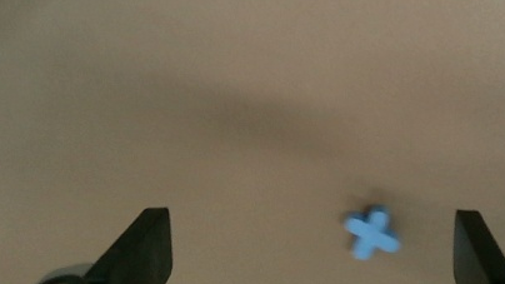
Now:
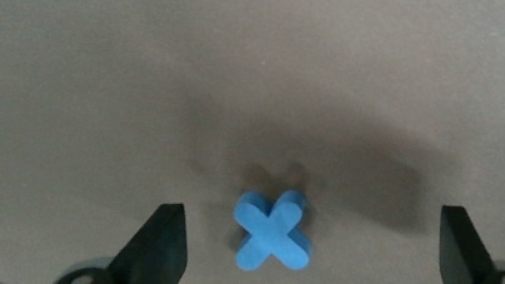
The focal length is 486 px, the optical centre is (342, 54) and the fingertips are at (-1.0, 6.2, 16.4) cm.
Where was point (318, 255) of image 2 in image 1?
[406, 241]
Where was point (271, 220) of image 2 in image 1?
[370, 225]
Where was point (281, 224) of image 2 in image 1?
[376, 226]
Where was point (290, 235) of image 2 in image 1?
[384, 232]
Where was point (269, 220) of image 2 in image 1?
[368, 225]
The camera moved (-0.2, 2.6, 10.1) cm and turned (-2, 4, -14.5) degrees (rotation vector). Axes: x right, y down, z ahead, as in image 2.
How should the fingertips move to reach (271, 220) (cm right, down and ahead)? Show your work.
Match in image 1: (370, 225)
Lens distortion: small
Without the rotation = (370, 225) rotated by (2, -4, 14.5) degrees = (295, 204)
Parallax in x = 295 − 271 = 24 px
Pixels from centre = 295 − 342 = -47 px
Depth = (focal length × move right − pixels from centre × move ahead) ÷ parallax = (486 × (-0.2) − (-47) × 10.1) ÷ 24 = (-97.2 − (-474.7)) ÷ 24 = 377.5 ÷ 24 = 15.7 cm
Right of the camera = (x − centre x) × depth ÷ focal length = (271 − 342) × 15.7 ÷ 486 = -2.3 cm
Down from the camera = (y − centre y) × depth ÷ focal length = (220 − 54) × 15.7 ÷ 486 = 5.4 cm
From the fingertips = (right, down, depth) − fingertips = (-2.3, 5.4, 15.7) − (-1.0, 6.2, 16.4) = (-1.3, -0.8, -0.7) cm
If I closed now, would that point be between the fingertips? yes
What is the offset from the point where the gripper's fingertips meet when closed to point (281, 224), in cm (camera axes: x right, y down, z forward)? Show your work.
Match in image 1: (376, 226)
Lens distortion: small
Without the rotation = (376, 226) rotated by (2, -4, 14.5) degrees = (301, 206)
Parallax in x = 301 − 281 = 20 px
Pixels from centre = 301 − 342 = -41 px
Depth = (focal length × move right − pixels from centre × move ahead) ÷ parallax = (486 × (-0.2) − (-41) × 10.1) ÷ 20 = (-97.2 − (-414.1)) ÷ 20 = 316.9 ÷ 20 = 15.8 cm
Right of the camera = (x − centre x) × depth ÷ focal length = (281 − 342) × 15.8 ÷ 486 = -2.0 cm
Down from the camera = (y − centre y) × depth ÷ focal length = (224 − 54) × 15.8 ÷ 486 = 5.5 cm
From the fingertips = (right, down, depth) − fingertips = (-2.0, 5.5, 15.8) − (-1.0, 6.2, 16.4) = (-1.0, -0.7, -0.6) cm
If I closed now, would that point be between the fingertips? yes
